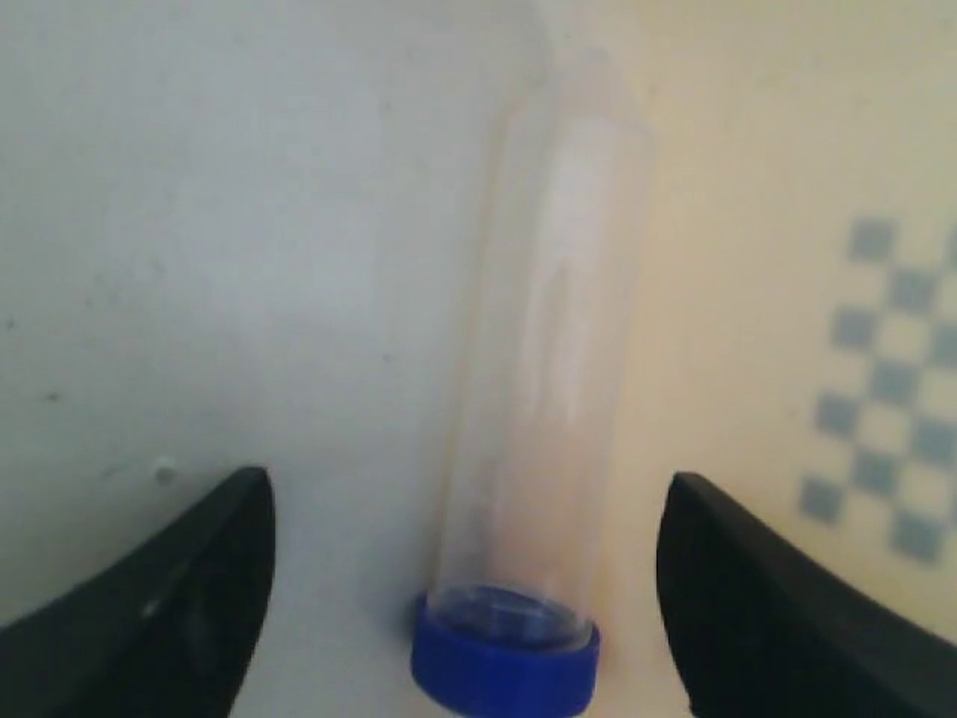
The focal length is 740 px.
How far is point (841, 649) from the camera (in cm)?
7.1
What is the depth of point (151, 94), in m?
0.106
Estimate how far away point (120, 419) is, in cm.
11.0
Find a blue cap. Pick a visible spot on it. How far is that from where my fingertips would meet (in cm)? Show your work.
Where the fingertips would meet: pixel (473, 524), depth ≈ 12.0 cm
Blue cap: pixel (507, 667), depth ≈ 11.4 cm
Ahead = object depth - fingertip depth = 11.4 - 12.0 = -0.6 cm
Right of the fingertips ≈ 0.5 cm
Down from the fingertips ≈ 2.0 cm
Straight-line distance = sqrt(ahead^2 + right^2 + down^2) = sqrt((-0.6)^2 + 0.5^2 + 2.0^2) = 2.1 cm
